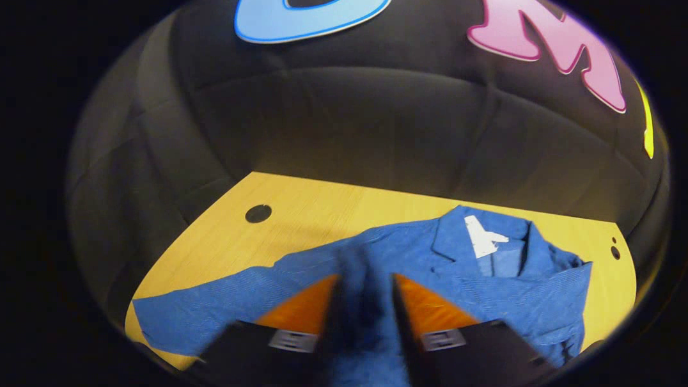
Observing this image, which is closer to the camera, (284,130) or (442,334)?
(442,334)

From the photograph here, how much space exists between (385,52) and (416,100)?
0.318 ft

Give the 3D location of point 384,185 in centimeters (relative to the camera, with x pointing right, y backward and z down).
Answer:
(8.4, -41.9, -2.0)

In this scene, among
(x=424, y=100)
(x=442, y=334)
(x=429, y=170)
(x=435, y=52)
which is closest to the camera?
(x=442, y=334)

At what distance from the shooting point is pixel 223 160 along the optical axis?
454 millimetres

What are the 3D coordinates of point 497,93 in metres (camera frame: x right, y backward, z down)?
(0.220, -0.204, -0.174)

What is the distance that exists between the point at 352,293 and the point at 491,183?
332mm

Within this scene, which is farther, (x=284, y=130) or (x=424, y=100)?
(x=284, y=130)

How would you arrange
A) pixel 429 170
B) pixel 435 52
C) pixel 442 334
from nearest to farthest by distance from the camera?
1. pixel 442 334
2. pixel 435 52
3. pixel 429 170

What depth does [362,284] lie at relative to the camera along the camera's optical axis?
0.792 feet

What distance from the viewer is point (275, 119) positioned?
14.83 inches

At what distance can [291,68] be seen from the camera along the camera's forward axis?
0.28m

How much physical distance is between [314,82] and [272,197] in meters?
0.28

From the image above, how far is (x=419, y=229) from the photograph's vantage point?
1.061 ft

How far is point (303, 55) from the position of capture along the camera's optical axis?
0.26 meters

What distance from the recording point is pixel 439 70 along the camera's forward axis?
0.22 m

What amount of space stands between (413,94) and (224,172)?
482 millimetres

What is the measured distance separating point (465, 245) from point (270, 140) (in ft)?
1.47

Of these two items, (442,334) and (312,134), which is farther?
(312,134)

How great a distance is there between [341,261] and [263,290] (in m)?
0.13

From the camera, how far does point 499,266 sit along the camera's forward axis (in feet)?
0.75

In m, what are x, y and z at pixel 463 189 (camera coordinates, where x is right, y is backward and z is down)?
(0.234, -0.355, -0.012)

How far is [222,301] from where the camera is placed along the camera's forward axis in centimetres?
24.5
